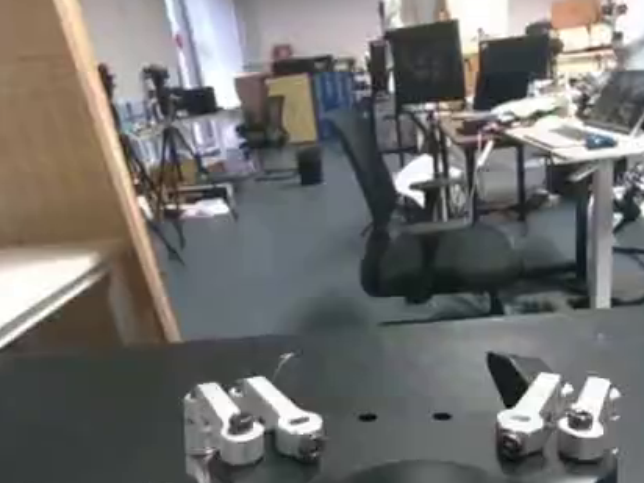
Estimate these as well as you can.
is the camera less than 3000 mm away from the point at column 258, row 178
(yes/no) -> no
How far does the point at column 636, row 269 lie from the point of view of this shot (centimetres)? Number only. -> 231.0
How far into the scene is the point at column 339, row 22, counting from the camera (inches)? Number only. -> 249.2
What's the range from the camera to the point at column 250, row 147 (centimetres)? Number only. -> 636.5
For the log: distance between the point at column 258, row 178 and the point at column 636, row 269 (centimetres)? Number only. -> 442.9
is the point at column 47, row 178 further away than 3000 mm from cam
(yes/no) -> no
